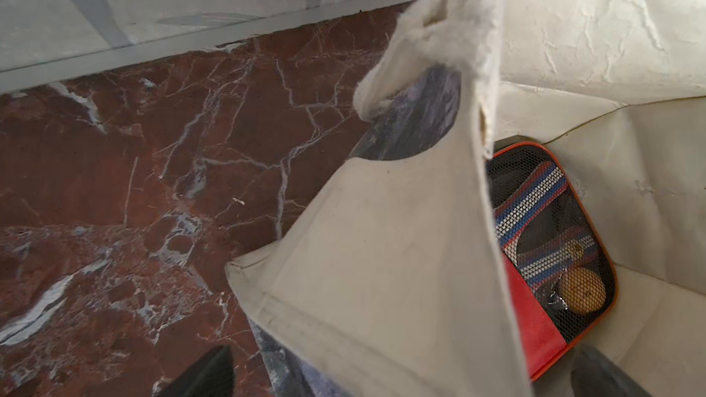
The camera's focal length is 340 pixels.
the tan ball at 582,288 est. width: 0.039 m.
